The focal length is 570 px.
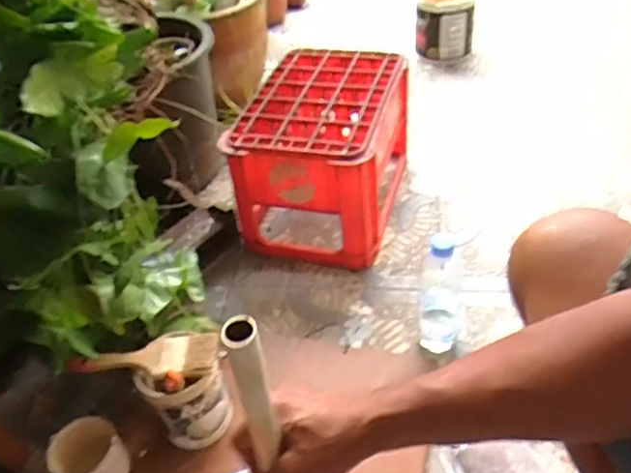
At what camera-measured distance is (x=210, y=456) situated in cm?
81.5

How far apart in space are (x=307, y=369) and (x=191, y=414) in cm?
20.3

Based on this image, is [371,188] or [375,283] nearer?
[371,188]

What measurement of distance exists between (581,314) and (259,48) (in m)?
1.267

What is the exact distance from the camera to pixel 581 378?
1.250ft

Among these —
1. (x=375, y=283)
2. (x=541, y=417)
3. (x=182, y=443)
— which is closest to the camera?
(x=541, y=417)

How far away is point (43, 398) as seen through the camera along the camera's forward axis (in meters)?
0.936

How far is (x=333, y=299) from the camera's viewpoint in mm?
1050

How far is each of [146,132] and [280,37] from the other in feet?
4.261

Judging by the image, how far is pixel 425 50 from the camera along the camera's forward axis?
5.722 ft

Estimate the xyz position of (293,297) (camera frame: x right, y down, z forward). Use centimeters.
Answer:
(-4.1, 11.5, 107.8)

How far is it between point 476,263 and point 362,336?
267 millimetres

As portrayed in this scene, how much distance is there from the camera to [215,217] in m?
1.114

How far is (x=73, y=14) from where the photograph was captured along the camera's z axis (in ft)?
2.420

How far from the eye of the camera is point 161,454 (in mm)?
837

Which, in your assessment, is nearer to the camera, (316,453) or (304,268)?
(316,453)

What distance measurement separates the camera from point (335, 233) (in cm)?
115.0

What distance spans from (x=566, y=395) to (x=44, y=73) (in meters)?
0.659

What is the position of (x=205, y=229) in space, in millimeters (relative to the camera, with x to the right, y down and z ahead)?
(-210, -13, 1091)

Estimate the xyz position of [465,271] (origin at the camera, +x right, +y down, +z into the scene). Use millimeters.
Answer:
(273, 64, 1039)

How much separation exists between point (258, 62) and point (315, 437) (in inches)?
48.06

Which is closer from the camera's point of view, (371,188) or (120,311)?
(120,311)

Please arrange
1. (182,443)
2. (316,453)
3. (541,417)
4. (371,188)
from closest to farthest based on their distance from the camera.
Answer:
(541,417) < (316,453) < (182,443) < (371,188)
